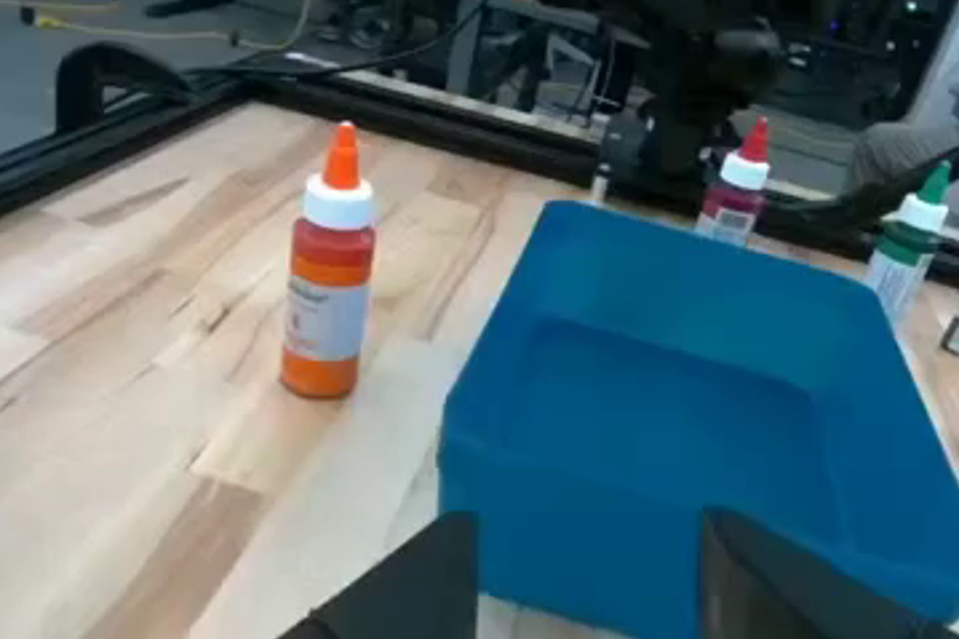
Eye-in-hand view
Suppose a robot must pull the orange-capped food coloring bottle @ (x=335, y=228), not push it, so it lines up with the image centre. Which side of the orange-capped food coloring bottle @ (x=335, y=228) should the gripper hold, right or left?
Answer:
right
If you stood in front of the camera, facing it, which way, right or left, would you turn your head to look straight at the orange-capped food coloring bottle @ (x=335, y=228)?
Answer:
right
